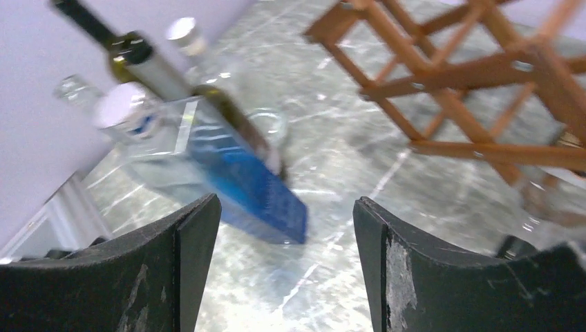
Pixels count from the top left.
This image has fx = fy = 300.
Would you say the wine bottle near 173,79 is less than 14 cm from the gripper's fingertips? No
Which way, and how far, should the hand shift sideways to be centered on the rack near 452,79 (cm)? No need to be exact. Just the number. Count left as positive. -14
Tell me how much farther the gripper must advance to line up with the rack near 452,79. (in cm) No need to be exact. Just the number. 14
